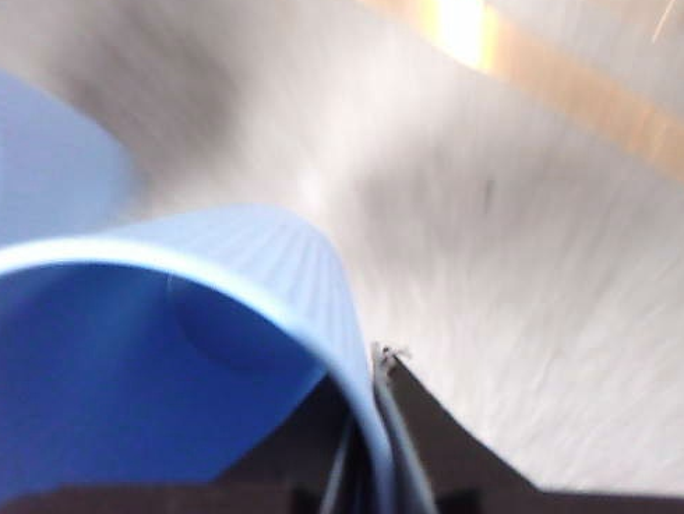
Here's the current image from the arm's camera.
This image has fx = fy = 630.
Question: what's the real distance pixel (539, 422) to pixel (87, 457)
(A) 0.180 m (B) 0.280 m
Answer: A

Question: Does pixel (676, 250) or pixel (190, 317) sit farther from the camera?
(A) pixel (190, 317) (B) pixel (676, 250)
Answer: B

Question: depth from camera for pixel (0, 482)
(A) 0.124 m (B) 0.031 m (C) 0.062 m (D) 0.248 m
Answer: A

